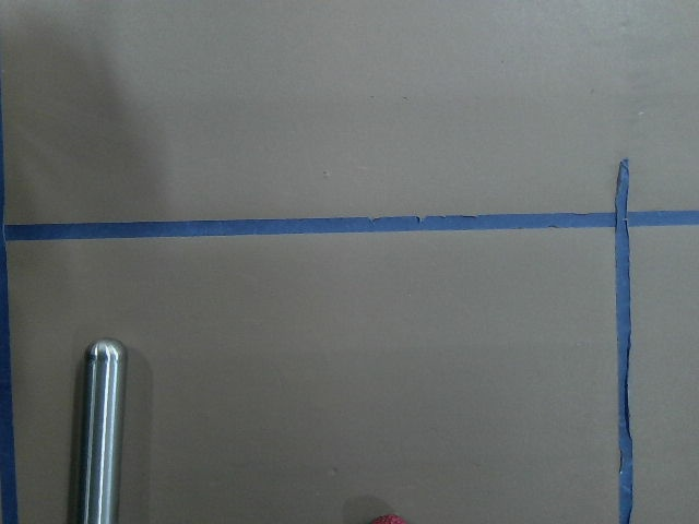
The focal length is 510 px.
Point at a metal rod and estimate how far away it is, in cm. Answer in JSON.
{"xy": [105, 357], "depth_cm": 30.3}
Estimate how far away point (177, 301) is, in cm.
32.2
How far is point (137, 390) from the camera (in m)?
0.321
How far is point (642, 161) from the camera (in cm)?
33.7
